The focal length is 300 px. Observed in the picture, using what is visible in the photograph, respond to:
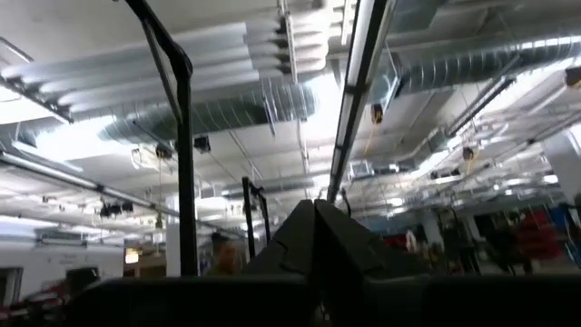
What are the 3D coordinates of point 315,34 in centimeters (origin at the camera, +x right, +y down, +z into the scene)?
(21.4, -105.1, 243.7)

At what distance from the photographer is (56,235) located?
16.015ft

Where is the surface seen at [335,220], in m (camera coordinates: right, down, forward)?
(0.013, 0.017, 0.086)

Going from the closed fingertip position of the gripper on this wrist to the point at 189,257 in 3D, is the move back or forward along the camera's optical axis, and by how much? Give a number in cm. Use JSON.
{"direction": "forward", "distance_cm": 69.2}

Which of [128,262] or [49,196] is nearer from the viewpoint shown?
[49,196]

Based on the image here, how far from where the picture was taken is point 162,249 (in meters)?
5.065

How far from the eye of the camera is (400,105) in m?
3.591

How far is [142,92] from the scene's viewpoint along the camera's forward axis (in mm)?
2720

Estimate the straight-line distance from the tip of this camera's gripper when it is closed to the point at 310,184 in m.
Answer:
5.120

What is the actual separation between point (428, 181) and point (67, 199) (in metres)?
5.965

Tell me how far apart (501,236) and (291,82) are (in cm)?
447.6

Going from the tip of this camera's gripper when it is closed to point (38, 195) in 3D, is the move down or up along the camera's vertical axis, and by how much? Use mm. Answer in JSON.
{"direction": "down", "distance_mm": 474}

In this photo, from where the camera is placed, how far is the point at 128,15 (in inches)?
83.07

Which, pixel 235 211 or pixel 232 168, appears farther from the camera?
pixel 235 211

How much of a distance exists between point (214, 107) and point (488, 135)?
4034 millimetres

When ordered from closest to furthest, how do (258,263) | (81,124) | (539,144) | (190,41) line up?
(258,263) → (190,41) → (81,124) → (539,144)

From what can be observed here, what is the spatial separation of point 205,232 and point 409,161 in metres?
3.745

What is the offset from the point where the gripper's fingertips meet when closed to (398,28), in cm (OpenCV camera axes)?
(89.1, -112.7, 233.1)

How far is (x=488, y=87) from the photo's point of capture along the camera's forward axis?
3.311 metres

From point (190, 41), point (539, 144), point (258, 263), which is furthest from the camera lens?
point (539, 144)

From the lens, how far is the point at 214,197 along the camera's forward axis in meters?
5.136

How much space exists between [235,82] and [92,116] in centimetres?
137.5

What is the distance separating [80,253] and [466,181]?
6.829 metres

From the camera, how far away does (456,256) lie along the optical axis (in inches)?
189.36

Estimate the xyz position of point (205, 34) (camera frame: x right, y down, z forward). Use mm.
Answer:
(-662, -1000, 2315)

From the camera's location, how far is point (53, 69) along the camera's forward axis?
2356 millimetres

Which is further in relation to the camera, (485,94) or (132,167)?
(132,167)
